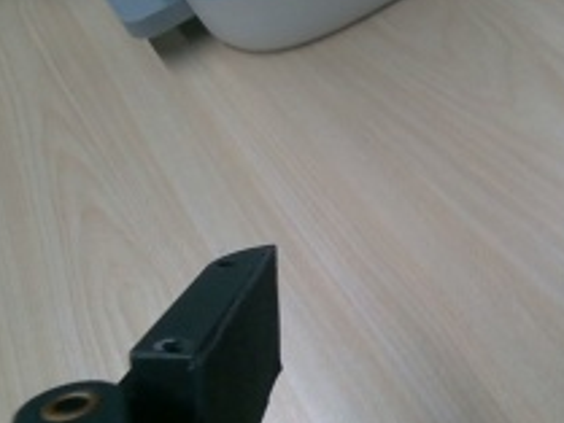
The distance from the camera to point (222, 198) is 248 mm.
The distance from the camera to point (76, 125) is 316 mm.
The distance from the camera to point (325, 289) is 204 mm.
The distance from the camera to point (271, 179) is 244 mm.
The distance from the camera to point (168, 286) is 232 mm.
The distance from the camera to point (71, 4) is 395 mm.
